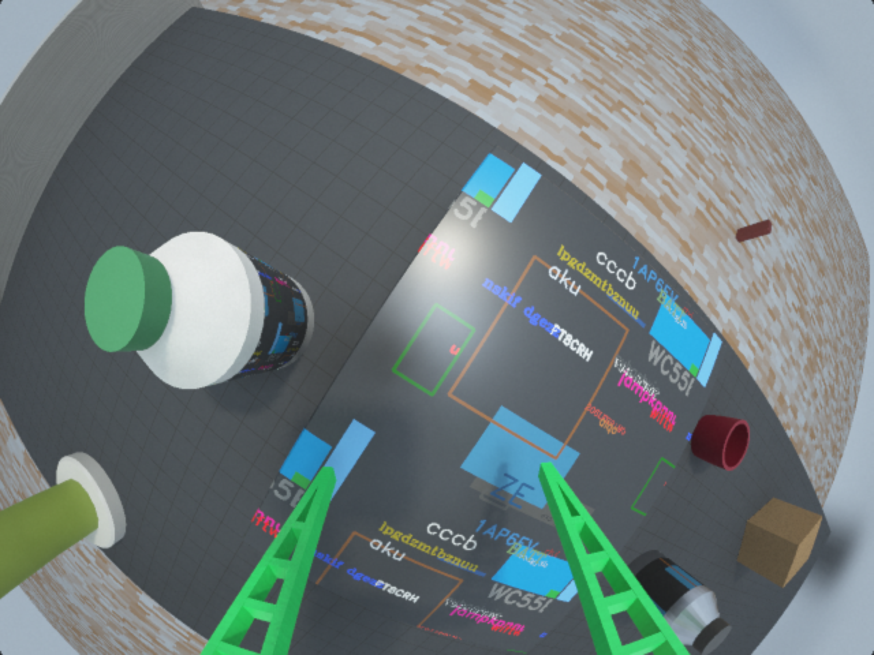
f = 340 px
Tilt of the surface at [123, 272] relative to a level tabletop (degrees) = 0
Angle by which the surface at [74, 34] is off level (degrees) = 90
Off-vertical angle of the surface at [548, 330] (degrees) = 90
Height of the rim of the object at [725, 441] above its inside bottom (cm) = 3
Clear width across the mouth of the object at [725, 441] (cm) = 4
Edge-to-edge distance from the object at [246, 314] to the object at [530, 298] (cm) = 3
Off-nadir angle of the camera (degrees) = 6
